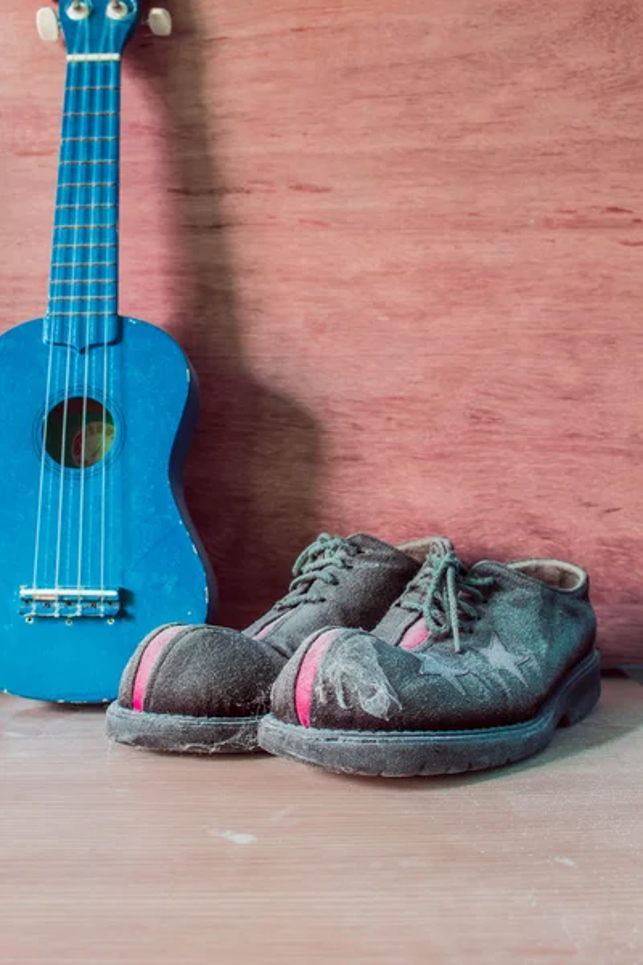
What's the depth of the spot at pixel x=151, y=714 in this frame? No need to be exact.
0.70 m
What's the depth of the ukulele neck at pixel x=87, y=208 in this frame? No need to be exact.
0.90 m
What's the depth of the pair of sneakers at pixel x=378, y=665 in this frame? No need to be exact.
0.67 m
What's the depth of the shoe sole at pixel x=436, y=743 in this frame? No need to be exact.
0.66 m
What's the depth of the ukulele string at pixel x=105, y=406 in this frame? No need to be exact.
0.86 m
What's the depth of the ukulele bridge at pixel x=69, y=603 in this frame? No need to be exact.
0.83 m
